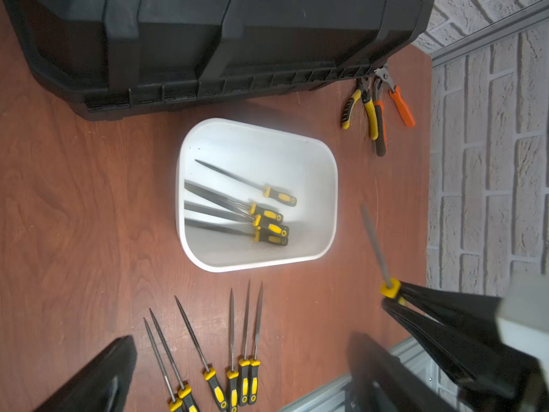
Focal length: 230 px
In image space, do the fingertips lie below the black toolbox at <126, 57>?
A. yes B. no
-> A
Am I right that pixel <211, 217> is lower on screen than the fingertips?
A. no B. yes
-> A
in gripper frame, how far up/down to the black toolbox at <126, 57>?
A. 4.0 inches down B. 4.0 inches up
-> B
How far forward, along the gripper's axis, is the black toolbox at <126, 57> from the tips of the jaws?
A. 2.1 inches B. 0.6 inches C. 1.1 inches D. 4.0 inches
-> D
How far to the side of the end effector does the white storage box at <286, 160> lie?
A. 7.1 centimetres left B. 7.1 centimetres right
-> B
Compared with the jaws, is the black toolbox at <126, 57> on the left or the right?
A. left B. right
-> A
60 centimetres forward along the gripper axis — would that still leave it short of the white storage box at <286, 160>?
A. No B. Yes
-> A
